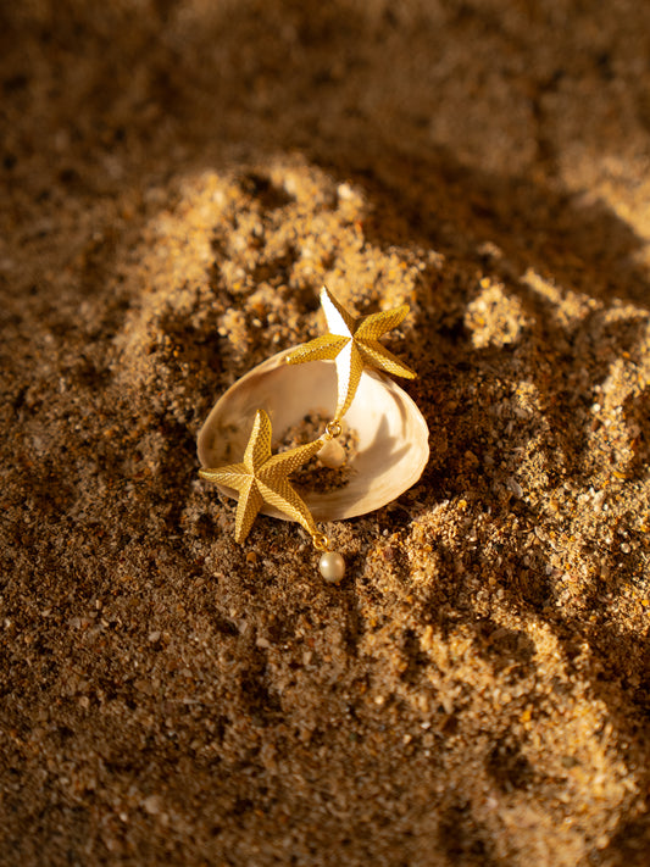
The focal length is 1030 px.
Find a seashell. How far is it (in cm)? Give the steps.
Location: (317, 394)
Edges: (215, 404), (427, 457)
Size in the image = √((427 - 215)² + (457 - 404)²) = 219 px
Real size ≈ 5.3 cm
Depth = focal length × real size / size in the image = 1030 × 5.3 / 219 = 24.9 cm
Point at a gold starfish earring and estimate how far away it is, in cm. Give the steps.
Location: (337, 409)
Edges: (237, 540), (407, 309)
Size in the image = √((407 - 237)² + (540 - 309)²) = 287 px
Real size ≈ 6.9 cm
Depth = focal length × real size / size in the image = 1030 × 6.9 / 287 = 24.8 cm
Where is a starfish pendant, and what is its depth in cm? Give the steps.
Location: (353, 346)
Edges: (289, 363), (407, 312)
Size in the image = √((407 - 289)² + (363 - 312)²) = 129 px
Real size ≈ 3.0 cm
Depth = focal length × real size / size in the image = 1030 × 3.0 / 129 = 24.0 cm
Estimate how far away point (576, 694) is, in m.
0.217
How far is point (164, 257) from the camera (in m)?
0.287
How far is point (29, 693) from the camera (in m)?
0.224
